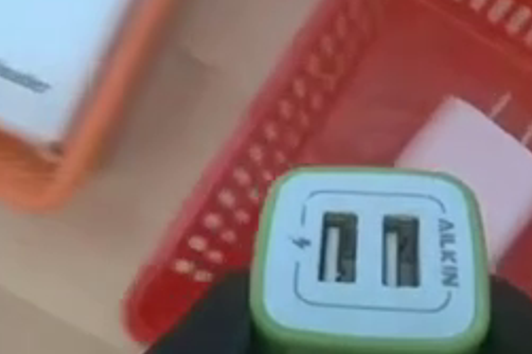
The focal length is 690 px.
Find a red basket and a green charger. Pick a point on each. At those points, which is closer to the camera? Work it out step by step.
Red basket: at (501, 7), depth ≈ 22.1 cm
Green charger: at (369, 278), depth ≈ 9.2 cm
Compare the depths: 9.2 < 22.1
Answer: green charger
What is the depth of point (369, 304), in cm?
9.0
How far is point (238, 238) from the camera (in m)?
0.180
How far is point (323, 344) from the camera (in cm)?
8.8
